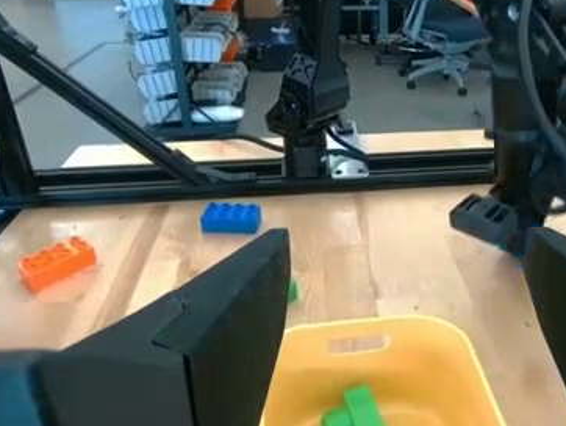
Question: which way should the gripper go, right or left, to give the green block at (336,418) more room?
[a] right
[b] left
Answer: [a] right

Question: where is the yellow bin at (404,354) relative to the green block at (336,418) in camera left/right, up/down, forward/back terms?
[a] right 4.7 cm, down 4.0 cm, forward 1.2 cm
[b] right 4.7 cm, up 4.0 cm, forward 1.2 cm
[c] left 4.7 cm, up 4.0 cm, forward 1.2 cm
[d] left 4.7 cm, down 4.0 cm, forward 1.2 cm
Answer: [b] right 4.7 cm, up 4.0 cm, forward 1.2 cm

